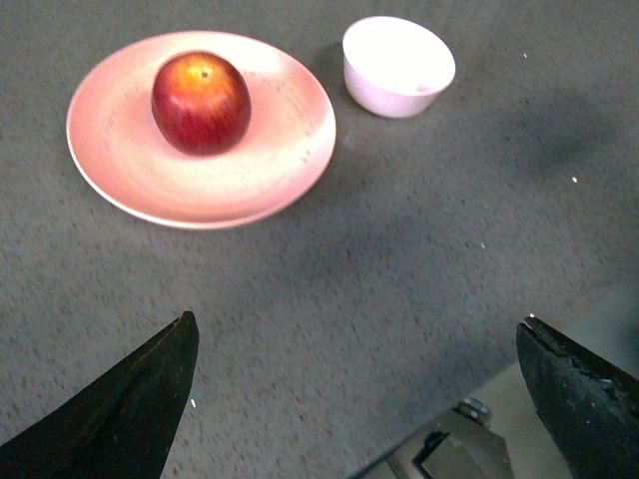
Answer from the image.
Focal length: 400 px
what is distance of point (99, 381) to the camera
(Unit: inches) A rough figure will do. 3 in.
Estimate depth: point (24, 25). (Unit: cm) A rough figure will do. 40 cm.
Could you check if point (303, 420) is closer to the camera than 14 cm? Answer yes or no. No.
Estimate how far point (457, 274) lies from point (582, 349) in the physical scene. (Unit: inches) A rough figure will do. 10 in.
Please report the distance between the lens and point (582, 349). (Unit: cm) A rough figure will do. 8 cm.
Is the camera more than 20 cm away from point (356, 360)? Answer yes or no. Yes.
